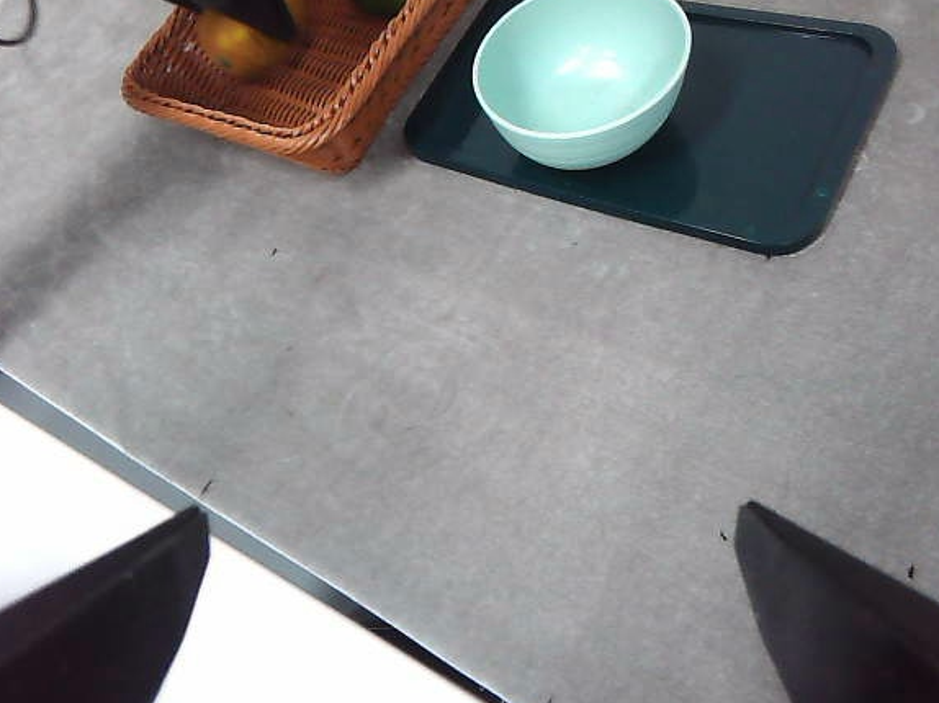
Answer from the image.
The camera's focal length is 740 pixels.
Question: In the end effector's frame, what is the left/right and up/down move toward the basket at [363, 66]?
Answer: left: 2.6 inches; up: 2.8 inches

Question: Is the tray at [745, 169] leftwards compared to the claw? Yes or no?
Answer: no

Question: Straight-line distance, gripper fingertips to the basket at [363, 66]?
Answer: 15.2 inches

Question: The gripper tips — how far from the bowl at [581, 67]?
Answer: 15.8 inches

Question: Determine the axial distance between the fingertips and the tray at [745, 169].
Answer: 12.4 inches

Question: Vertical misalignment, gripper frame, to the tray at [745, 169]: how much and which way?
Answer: up: 0.7 inches

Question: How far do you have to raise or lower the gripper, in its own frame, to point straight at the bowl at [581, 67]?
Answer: up: 2.8 inches

